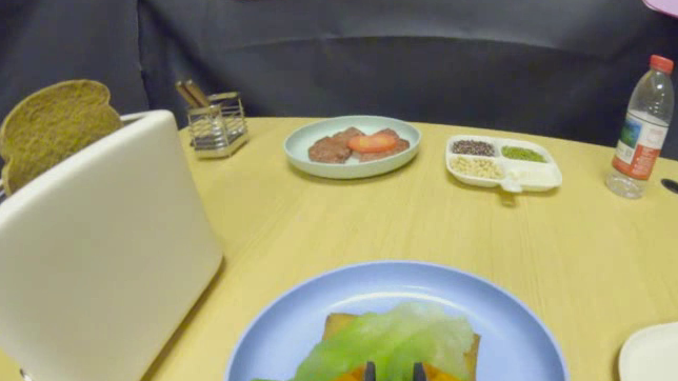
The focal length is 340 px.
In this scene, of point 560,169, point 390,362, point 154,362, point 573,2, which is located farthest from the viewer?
point 573,2

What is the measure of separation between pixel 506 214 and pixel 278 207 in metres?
0.27

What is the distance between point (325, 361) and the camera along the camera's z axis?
6.06 inches

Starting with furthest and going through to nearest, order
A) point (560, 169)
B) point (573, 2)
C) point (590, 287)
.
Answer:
point (573, 2), point (560, 169), point (590, 287)

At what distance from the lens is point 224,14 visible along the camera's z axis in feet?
2.41

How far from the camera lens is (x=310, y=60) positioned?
761 mm

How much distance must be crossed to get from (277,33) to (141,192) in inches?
27.70

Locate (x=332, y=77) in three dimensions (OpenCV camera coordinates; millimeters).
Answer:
(-26, -309, 769)

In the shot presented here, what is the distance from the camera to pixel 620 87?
543 millimetres

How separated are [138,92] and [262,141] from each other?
51.4cm

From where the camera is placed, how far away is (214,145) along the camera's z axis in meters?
0.55

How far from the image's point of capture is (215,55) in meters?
0.80

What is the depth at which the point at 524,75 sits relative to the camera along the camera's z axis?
626mm

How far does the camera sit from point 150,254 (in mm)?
204

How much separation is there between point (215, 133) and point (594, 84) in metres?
0.79

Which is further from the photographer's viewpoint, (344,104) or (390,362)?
(344,104)

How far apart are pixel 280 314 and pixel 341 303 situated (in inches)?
1.85

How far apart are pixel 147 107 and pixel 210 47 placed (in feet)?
0.92

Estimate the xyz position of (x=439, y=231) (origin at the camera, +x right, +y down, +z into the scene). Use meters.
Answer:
(0.101, 0.047, 0.330)

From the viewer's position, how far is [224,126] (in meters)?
0.54

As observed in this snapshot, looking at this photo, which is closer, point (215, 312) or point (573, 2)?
point (215, 312)

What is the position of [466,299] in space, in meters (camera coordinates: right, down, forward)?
(0.092, 0.091, 0.223)

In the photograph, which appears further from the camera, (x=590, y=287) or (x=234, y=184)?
(x=234, y=184)
